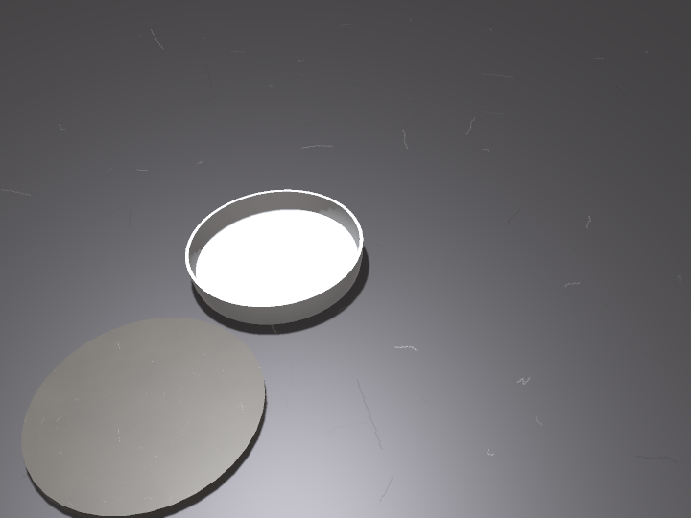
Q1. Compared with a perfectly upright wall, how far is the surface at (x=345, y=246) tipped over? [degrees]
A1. 90°

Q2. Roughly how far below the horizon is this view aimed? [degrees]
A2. 42°

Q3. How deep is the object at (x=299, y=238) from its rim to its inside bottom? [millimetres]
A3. 11mm

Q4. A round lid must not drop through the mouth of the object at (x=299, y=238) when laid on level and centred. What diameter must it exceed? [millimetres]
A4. 88mm

